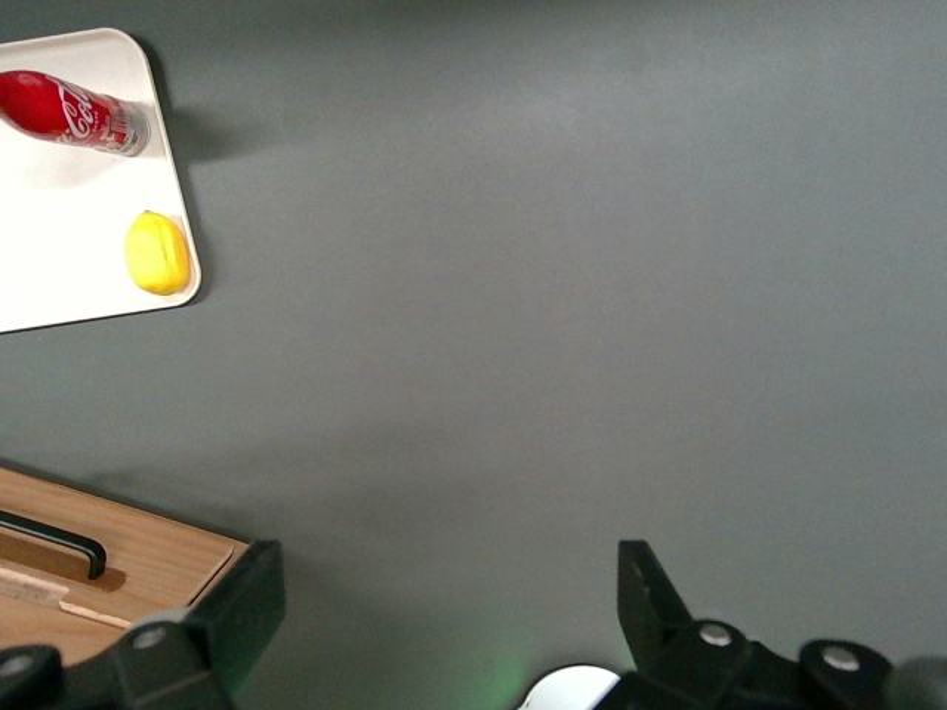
Which side edge of the image, right or left, would the lemon reach first if pushed sideways along the shortest route out?
left
Moving the red bottle located at (65, 108) away from the photo's centre by pulling: which side is the puller on, left or right?
left
